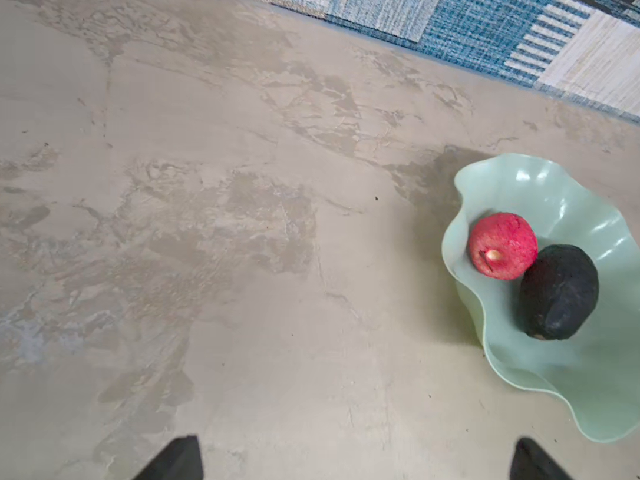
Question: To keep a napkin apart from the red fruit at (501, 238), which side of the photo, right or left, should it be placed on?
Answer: left

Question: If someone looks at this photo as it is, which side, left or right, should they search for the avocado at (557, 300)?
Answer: right

